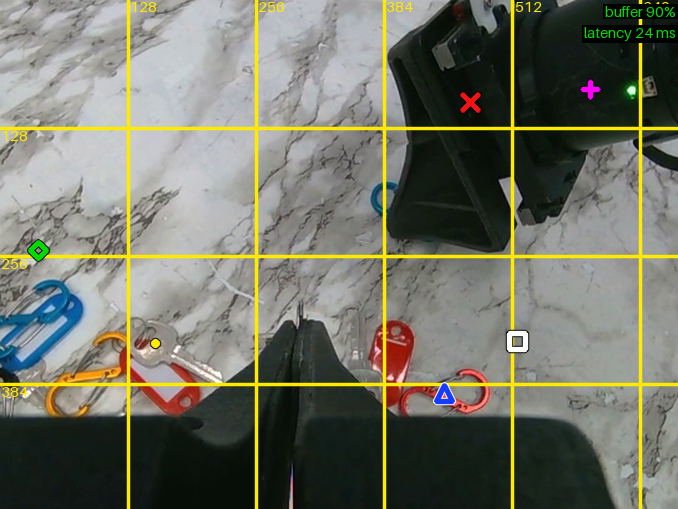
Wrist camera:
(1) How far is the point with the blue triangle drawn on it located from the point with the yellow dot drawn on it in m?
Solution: 0.157 meters
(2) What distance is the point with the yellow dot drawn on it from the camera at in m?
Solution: 0.256 meters
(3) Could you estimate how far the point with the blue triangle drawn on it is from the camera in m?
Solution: 0.261 meters
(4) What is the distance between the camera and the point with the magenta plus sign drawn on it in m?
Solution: 0.174 meters
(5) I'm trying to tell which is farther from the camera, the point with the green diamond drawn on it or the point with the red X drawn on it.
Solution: the point with the green diamond drawn on it
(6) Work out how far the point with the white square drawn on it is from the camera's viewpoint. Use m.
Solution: 0.282 meters
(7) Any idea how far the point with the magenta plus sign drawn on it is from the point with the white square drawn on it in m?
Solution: 0.153 meters
